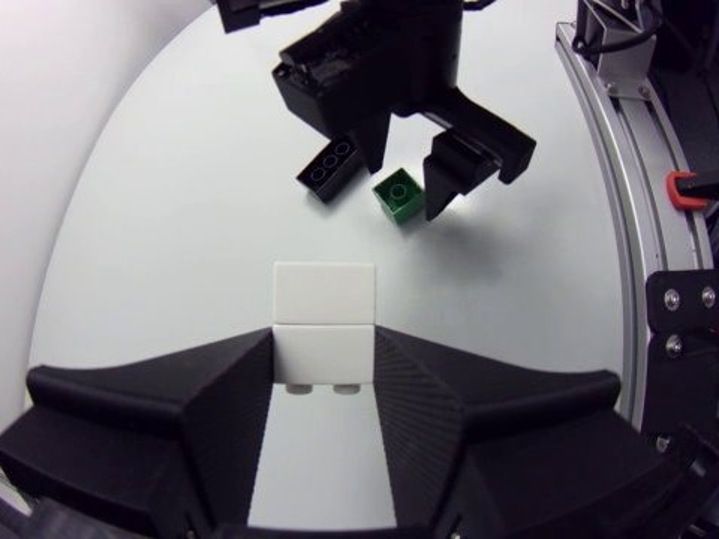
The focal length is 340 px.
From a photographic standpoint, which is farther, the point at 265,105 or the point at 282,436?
the point at 265,105

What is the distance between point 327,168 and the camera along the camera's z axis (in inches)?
11.43

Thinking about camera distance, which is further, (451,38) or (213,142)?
(213,142)

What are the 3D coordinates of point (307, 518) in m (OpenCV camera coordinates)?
(-0.034, 0.201, 0.217)

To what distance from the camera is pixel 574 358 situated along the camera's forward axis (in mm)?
201

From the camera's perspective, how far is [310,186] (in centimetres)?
28.5

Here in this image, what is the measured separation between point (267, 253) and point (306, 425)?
156mm

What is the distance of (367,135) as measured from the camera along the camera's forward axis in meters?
0.227

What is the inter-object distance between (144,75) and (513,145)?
81.8 cm

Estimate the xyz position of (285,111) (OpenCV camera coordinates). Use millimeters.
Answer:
(-84, -184, 360)

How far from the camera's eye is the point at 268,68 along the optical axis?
0.404 meters

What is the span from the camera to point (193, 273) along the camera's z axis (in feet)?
1.071

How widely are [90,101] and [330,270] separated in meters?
0.831

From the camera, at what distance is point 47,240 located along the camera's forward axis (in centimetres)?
47.9

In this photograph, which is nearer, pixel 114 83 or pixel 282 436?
pixel 282 436

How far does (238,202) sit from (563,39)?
387 mm

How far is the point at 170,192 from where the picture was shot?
1.260ft
